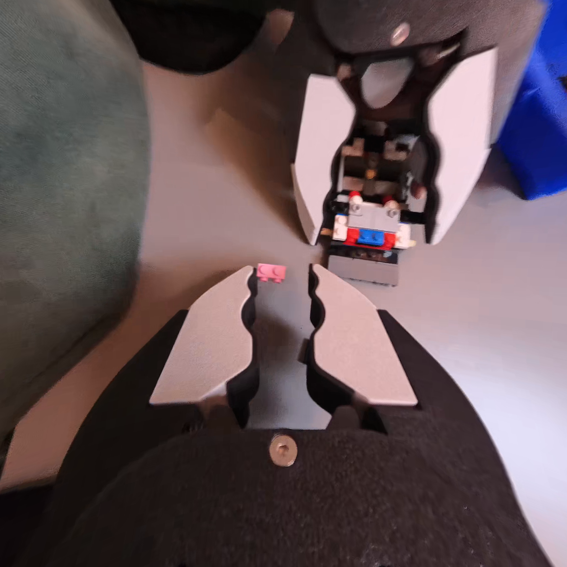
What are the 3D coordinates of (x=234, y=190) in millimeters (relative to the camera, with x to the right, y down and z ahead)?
(-38, -73, 185)

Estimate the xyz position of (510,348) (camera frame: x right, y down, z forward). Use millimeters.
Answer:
(154, 44, 161)

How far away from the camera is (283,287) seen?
16.9cm

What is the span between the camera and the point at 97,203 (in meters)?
0.14

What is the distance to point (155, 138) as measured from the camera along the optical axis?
0.639 feet

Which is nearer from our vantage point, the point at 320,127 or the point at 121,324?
the point at 320,127

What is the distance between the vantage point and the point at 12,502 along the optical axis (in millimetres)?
133

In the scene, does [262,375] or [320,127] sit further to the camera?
[262,375]

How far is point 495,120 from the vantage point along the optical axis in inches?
4.48

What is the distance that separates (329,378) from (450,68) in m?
0.14

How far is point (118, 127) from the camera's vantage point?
156 mm

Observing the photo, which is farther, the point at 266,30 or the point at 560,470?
the point at 266,30

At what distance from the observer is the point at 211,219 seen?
0.590 ft

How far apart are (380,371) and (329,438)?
0.03 metres

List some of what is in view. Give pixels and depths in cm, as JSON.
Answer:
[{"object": "pink brick", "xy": [271, 272], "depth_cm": 16.5}]

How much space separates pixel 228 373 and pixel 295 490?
33 mm

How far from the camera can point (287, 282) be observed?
17.0 centimetres

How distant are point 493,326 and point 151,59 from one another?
1.139 ft
